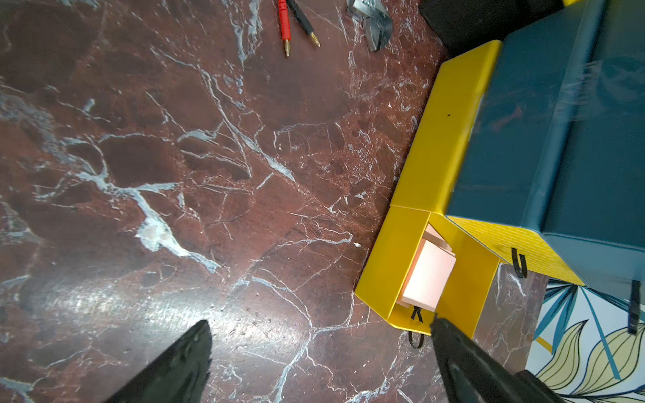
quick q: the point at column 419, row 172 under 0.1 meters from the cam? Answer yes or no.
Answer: No.
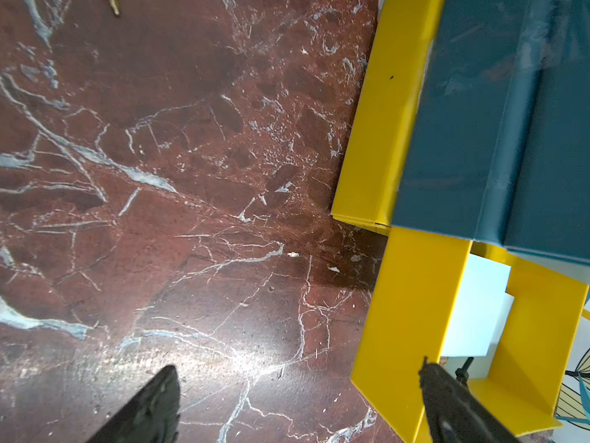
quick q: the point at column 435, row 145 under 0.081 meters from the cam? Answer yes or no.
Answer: No.
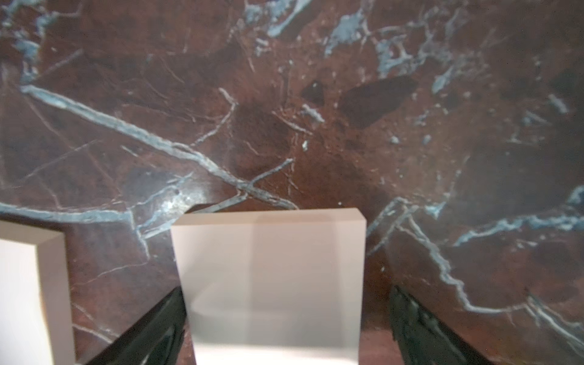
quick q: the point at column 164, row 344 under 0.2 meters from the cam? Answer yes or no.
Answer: Yes.
